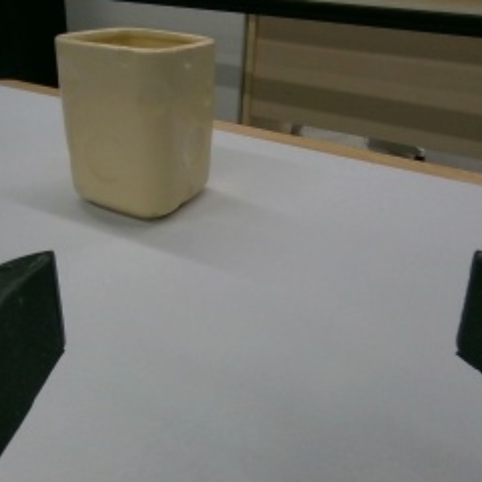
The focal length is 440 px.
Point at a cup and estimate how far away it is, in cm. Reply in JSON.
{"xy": [135, 73], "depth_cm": 23.9}
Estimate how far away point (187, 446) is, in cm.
15.9
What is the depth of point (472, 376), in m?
0.194
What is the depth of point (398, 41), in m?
1.255
